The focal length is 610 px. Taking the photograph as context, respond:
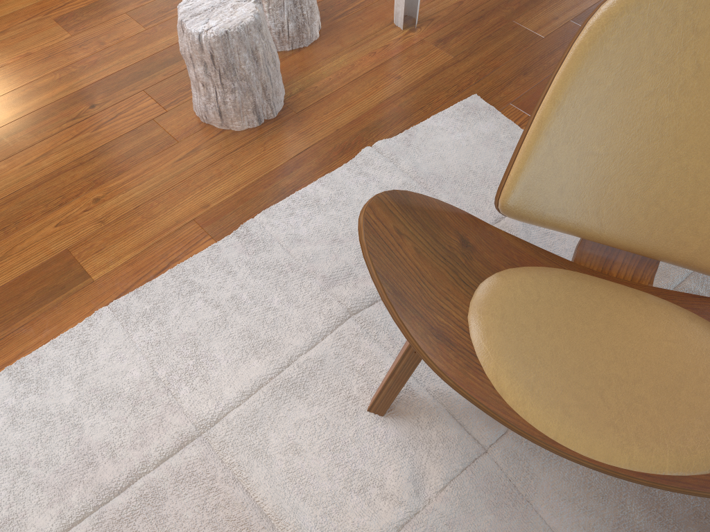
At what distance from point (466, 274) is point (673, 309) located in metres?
0.42

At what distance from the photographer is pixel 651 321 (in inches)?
45.8

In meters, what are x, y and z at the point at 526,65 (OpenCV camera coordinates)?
(0.59, -0.69, 2.11)

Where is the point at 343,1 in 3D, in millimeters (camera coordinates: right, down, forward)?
(-43, -1008, 2337)

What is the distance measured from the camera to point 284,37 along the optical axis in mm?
2105

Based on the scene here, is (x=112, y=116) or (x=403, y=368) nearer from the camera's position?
(x=403, y=368)

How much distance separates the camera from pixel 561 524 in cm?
122

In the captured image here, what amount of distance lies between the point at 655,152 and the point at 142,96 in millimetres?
1545

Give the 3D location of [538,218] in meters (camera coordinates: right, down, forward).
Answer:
(0.38, -0.10, 1.26)

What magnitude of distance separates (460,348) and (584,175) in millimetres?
473

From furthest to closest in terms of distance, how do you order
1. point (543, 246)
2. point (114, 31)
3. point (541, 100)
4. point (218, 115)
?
point (114, 31) → point (218, 115) → point (543, 246) → point (541, 100)

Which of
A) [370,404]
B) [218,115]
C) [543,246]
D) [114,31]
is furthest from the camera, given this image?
[114,31]

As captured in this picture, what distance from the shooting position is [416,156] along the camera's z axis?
184 centimetres

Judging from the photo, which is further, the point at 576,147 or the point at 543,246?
the point at 543,246

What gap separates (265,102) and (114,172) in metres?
0.49

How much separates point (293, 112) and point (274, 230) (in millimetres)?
496

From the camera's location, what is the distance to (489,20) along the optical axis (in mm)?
2268

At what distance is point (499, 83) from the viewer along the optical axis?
2053 mm

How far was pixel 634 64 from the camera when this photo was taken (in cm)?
113

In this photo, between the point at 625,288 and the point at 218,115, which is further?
the point at 218,115

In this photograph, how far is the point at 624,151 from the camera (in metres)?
1.20

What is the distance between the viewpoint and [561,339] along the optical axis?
109cm

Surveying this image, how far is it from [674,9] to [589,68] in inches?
6.6
